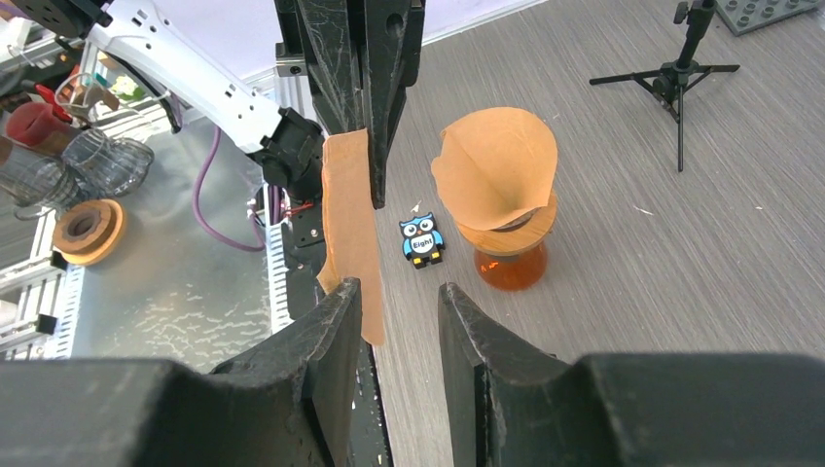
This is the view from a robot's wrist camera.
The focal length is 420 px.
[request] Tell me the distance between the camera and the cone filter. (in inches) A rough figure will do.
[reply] Around 16 inches
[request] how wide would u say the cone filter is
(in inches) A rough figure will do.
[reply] Around 4 inches
